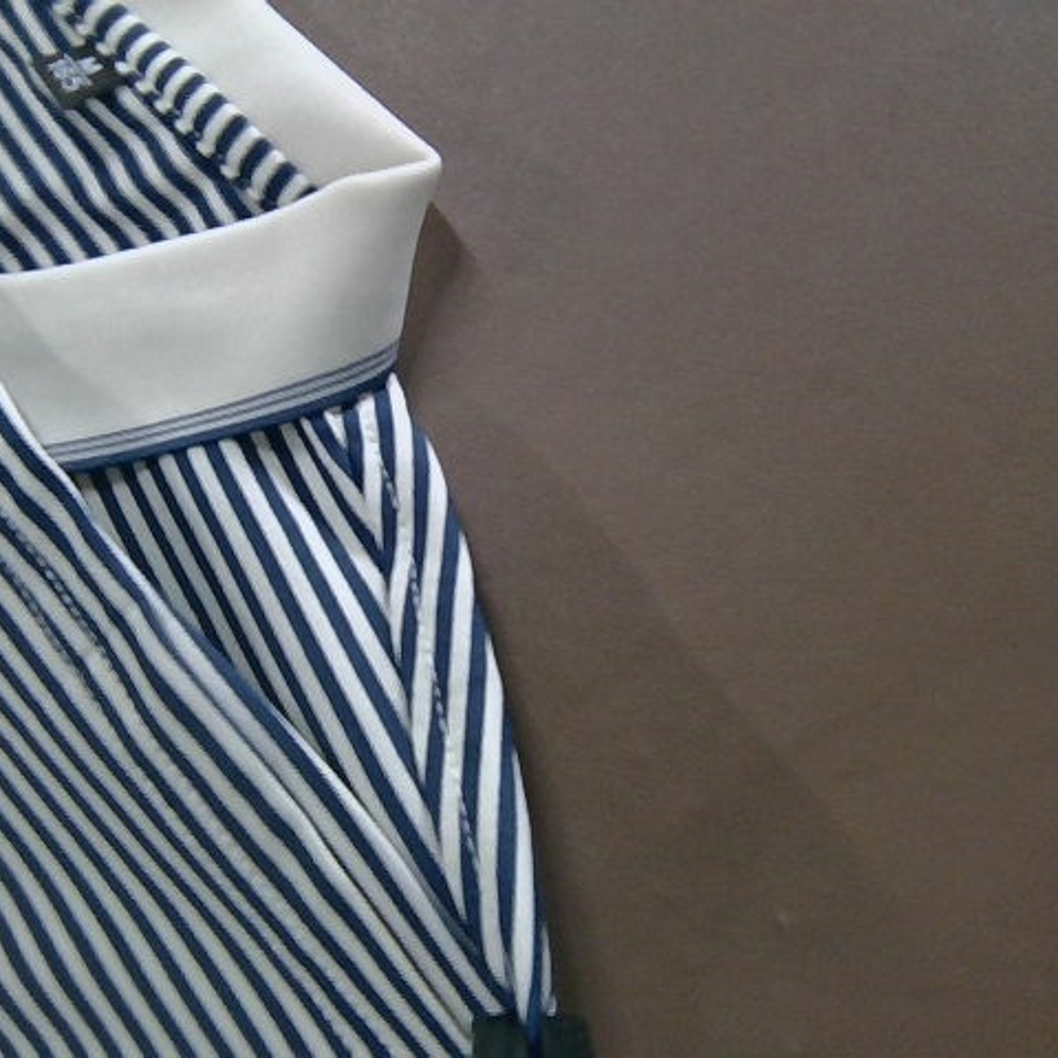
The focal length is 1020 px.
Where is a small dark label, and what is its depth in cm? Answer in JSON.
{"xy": [76, 76], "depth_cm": 21.0}
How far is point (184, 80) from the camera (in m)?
0.204
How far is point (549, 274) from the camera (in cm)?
20.1
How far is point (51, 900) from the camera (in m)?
0.186
